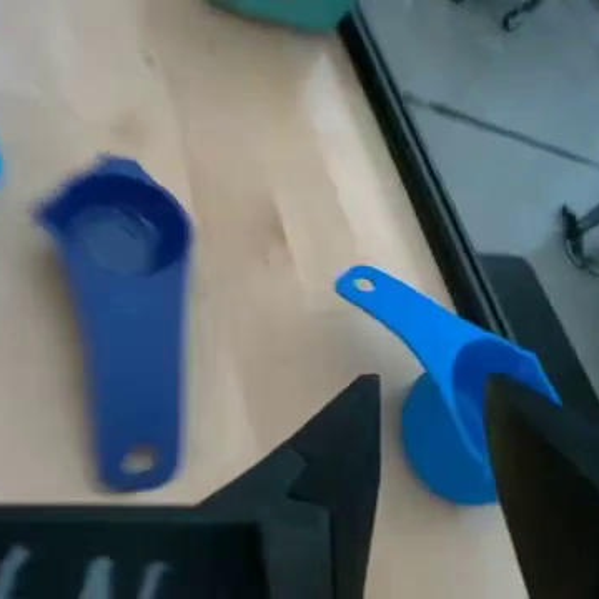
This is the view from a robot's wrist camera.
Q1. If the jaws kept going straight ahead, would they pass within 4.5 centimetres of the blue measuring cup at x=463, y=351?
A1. no

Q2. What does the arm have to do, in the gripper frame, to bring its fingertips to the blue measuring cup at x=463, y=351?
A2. 2.8 centimetres right; 5.3 centimetres down; 12.9 centimetres forward

